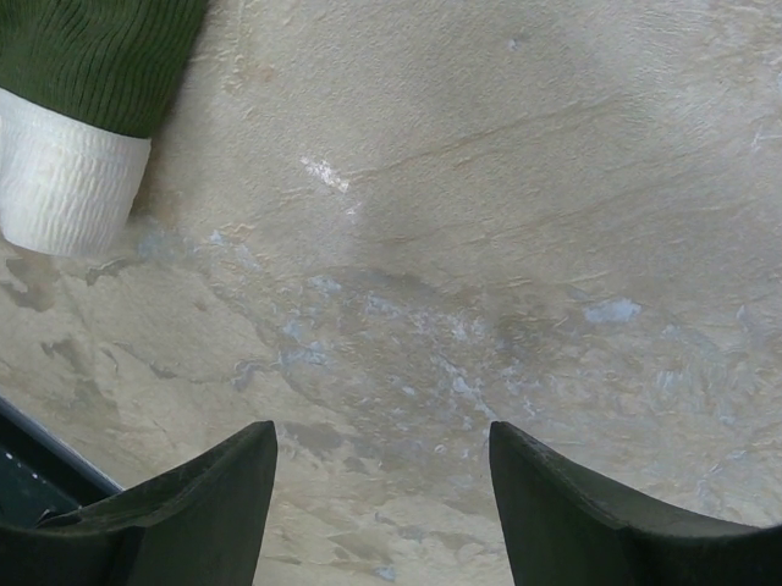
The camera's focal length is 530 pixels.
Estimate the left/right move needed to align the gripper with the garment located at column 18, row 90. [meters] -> 0.093 meters to the left
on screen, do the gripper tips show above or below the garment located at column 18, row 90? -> below
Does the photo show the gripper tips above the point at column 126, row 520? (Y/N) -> Y
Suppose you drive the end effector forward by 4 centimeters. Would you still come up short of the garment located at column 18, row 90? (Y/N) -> Y
